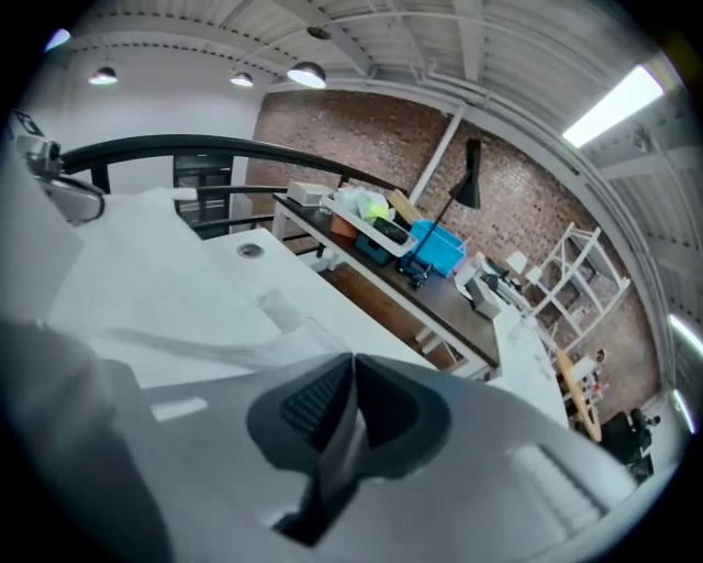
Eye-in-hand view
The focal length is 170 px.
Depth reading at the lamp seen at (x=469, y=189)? approximately 47cm
